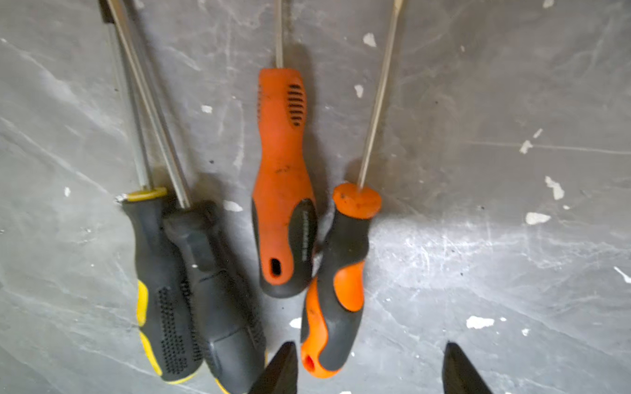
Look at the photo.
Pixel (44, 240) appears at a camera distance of 0.18 m.
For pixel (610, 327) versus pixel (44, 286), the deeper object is pixel (44, 286).
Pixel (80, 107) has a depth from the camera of 0.15 m.
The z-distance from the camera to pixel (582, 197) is 0.12 m.
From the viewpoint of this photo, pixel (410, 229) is 0.14 m away.
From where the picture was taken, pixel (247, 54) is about 0.13 m away.
